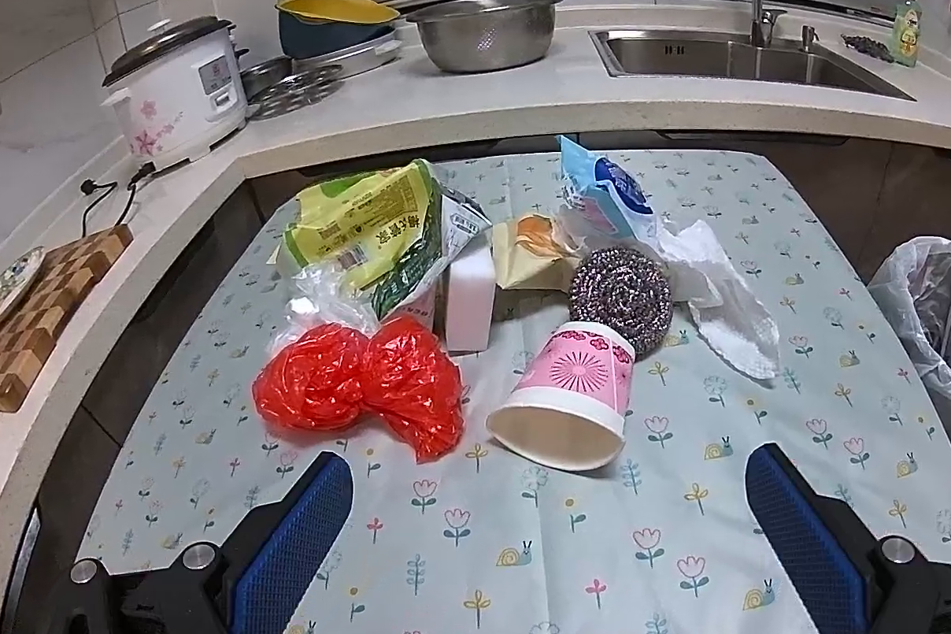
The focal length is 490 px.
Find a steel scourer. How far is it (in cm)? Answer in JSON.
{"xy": [620, 291], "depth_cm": 32.6}
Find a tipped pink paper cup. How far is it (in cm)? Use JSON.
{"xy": [568, 401], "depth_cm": 25.6}
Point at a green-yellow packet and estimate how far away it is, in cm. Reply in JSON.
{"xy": [367, 239], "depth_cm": 43.2}
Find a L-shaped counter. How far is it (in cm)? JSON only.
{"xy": [465, 105], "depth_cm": 59.7}
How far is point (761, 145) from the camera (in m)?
0.60
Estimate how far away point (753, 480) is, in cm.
10.7
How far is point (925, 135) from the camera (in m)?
0.56
